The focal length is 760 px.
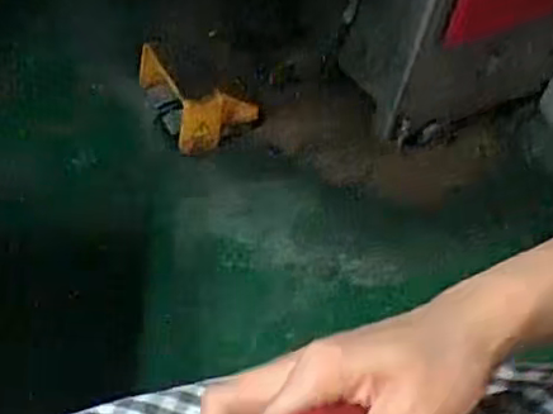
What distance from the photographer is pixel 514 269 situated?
381 millimetres

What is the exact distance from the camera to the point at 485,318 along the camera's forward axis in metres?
0.357

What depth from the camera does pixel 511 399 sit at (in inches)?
17.34

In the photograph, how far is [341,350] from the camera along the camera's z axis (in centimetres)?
34.0

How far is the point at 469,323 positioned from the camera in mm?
355

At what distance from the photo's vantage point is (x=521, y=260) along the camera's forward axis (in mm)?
385
